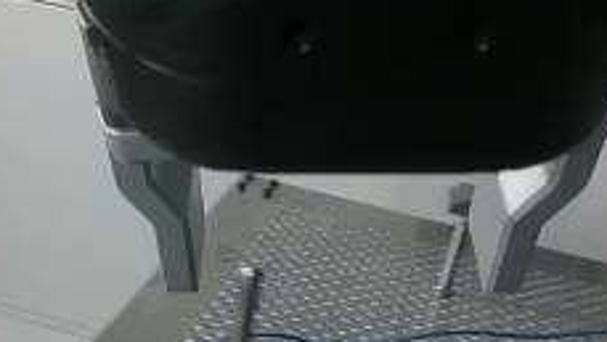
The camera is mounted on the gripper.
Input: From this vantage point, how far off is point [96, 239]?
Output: Estimated at 1.58 m.
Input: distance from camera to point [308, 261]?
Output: That's 0.77 m.
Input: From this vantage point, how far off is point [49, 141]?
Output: I'd estimate 1.53 m.
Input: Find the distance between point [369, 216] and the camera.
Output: Roughly 0.89 m from the viewpoint.
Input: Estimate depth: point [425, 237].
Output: 0.87 m.
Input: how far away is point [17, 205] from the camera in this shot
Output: It's about 1.60 m away.
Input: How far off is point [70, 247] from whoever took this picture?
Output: I'd say 1.60 m.
